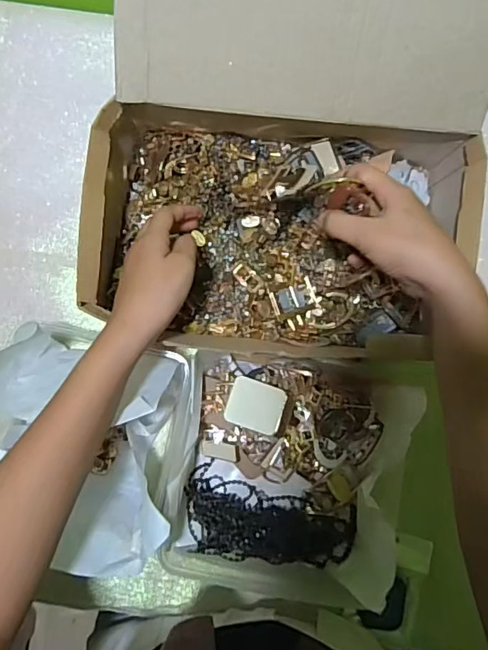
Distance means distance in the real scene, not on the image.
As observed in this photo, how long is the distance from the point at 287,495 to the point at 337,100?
37.0 centimetres

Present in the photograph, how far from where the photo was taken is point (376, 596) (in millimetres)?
440

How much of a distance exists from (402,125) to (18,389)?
0.399m

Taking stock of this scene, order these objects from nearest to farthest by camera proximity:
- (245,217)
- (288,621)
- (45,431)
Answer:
(45,431) < (288,621) < (245,217)

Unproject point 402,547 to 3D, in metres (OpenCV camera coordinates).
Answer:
(0.153, 0.213, 0.519)

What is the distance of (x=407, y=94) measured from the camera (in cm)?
41.9

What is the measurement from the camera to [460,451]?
0.335 m

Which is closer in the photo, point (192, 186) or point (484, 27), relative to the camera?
point (484, 27)

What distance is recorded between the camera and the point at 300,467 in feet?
1.692

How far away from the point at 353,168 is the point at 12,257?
363mm

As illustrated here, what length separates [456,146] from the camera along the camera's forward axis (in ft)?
1.538

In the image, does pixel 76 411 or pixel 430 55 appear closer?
pixel 76 411

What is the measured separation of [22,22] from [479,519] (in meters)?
0.618

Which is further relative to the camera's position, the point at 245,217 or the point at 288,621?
the point at 245,217

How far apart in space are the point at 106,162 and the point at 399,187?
9.68 inches

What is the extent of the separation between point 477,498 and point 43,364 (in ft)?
1.209

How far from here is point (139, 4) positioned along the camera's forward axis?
386mm

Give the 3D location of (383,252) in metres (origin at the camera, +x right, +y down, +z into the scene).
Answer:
(0.095, -0.050, 0.349)

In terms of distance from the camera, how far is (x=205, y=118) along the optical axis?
48.6 cm

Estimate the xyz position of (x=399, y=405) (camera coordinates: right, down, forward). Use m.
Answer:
(0.137, 0.069, 0.461)

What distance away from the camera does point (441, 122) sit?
0.430 metres

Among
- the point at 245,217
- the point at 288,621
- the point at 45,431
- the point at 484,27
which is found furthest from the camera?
the point at 245,217

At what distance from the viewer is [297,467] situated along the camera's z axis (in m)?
0.515
